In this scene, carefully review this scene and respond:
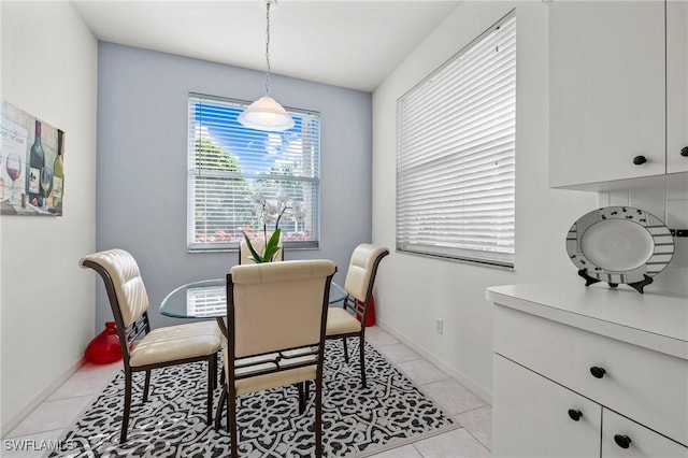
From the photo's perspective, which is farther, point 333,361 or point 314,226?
point 314,226

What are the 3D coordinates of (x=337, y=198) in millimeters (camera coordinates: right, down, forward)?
(-84, -368, 3604)

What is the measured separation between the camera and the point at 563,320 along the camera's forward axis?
3.02 ft

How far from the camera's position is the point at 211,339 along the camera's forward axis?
1.75m

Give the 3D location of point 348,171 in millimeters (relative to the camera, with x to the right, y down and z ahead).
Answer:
(59, -700, 3650)

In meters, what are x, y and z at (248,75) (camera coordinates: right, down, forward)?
(-1.03, -1.66, 3.24)

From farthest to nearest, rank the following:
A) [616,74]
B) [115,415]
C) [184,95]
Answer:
[184,95], [115,415], [616,74]

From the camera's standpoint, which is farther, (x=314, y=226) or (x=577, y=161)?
(x=314, y=226)

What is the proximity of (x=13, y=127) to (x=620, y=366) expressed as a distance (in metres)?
2.95

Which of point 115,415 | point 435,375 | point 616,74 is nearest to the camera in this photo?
point 616,74

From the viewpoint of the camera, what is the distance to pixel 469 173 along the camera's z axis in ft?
7.25

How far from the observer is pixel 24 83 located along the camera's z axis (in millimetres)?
1811

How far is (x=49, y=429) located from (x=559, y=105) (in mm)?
3053

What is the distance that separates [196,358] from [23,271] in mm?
1219

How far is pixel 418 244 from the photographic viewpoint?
9.29 ft

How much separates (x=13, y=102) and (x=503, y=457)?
9.90 ft

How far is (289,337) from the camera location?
55.3 inches

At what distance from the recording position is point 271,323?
1.35 metres

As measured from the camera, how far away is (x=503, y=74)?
192 centimetres

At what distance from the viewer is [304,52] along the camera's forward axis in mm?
2898

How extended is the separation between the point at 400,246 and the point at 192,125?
8.19ft

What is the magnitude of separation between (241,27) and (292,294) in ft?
7.92
